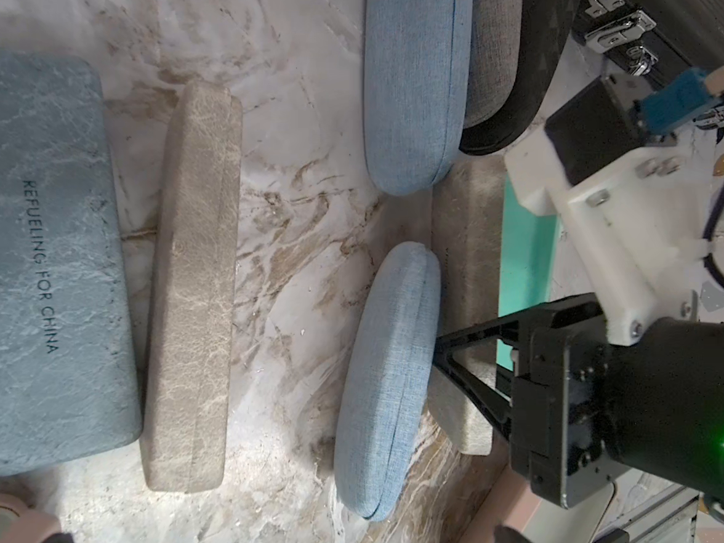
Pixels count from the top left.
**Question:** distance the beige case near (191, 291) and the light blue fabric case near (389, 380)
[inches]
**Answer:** 4.8in

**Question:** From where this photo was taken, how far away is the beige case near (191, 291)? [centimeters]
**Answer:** 15.7cm

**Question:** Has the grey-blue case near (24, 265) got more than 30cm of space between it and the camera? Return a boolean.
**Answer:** false

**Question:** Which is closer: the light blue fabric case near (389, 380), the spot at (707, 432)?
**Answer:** the spot at (707, 432)

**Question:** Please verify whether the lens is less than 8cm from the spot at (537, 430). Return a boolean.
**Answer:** false

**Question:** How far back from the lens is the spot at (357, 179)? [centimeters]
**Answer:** 28.7cm

